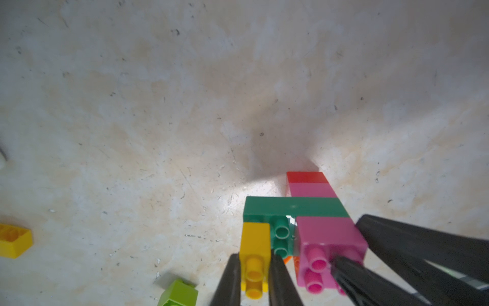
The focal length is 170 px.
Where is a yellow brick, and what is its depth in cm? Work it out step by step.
Position in the image: (255, 250)
Edge pixels: (240, 260), (270, 261)
Size in pixels = √((270 − 240)² + (261 − 260)²) = 30 px
Actual size ≈ 1.3 cm
Depth = focal length × actual size ÷ size in pixels = 170 × 1.3 ÷ 30 = 7.4 cm
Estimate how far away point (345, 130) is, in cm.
13.6
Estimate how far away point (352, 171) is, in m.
0.151
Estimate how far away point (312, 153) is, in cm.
14.3
